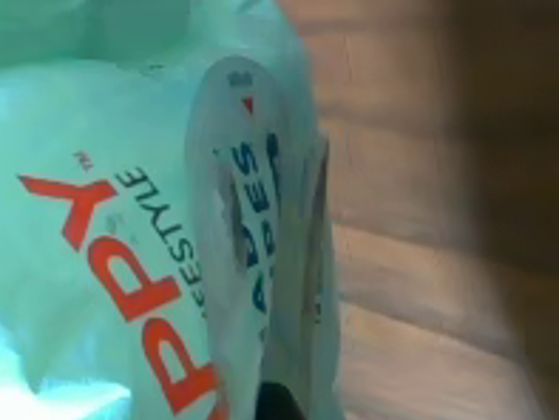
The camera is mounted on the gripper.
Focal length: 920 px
depth to the point at 12,259 (millimeters): 73
the point at 546,296 range from camera (millimeters): 139
the point at 160,376 distance to camera (millimeters): 72
the point at 509,171 distance from viewpoint (millimeters): 139
